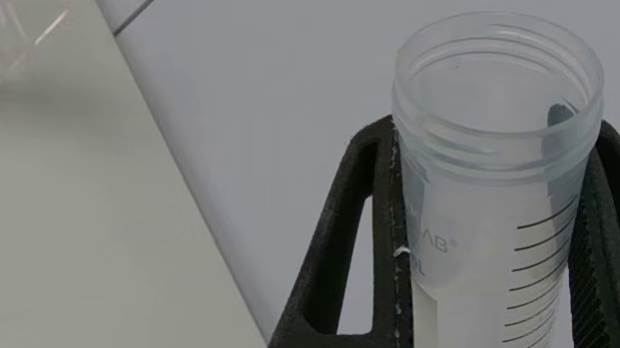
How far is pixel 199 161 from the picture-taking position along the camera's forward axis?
462 mm

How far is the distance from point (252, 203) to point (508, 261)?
303 millimetres

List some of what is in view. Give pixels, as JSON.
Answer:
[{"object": "clear graduated test tube", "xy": [496, 193]}]

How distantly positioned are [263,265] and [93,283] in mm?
111

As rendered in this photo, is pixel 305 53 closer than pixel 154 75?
Yes

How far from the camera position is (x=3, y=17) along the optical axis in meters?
0.361

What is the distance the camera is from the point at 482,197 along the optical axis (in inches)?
5.49

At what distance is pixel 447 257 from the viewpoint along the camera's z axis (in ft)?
0.506

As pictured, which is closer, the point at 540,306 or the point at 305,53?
the point at 540,306

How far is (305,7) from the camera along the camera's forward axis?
1.324 ft

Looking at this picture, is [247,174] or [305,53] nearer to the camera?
[305,53]

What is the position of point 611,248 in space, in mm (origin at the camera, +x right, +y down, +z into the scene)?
(60, 15, 121)

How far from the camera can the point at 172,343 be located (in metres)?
0.380

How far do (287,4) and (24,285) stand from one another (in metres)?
0.211

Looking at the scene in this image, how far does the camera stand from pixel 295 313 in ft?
0.397

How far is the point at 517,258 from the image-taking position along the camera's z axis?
0.491 ft

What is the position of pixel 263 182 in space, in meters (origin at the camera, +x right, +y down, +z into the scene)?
(-0.028, 0.006, 0.435)

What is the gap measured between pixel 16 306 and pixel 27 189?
2.63 inches
